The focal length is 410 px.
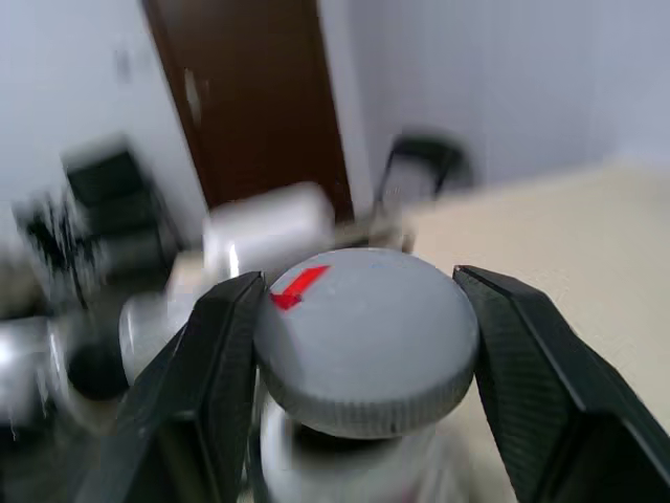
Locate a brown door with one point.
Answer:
(246, 94)

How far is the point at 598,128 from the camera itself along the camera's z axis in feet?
2.652

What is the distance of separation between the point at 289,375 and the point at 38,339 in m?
0.244

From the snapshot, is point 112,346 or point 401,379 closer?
point 401,379

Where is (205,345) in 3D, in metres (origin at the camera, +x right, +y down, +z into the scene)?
(-0.019, 0.015, 0.066)

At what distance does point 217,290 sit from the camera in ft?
0.273

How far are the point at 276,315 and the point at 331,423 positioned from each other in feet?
0.081

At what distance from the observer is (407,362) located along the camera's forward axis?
7.6 cm

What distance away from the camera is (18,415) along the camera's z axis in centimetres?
23.5

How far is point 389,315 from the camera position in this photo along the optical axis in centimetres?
8.4

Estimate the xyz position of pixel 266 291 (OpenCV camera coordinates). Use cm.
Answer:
(-1.4, 1.0, 9.5)

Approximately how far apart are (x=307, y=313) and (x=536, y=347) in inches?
1.67

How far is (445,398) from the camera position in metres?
0.074

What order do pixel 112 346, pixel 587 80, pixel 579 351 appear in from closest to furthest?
pixel 579 351 < pixel 112 346 < pixel 587 80

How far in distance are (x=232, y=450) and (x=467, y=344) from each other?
47mm

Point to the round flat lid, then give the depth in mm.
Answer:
(366, 351), 78 mm

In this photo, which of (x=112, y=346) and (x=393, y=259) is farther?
(x=112, y=346)

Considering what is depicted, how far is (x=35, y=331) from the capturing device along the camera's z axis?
25.7 cm

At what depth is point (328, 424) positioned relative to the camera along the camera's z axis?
72 mm
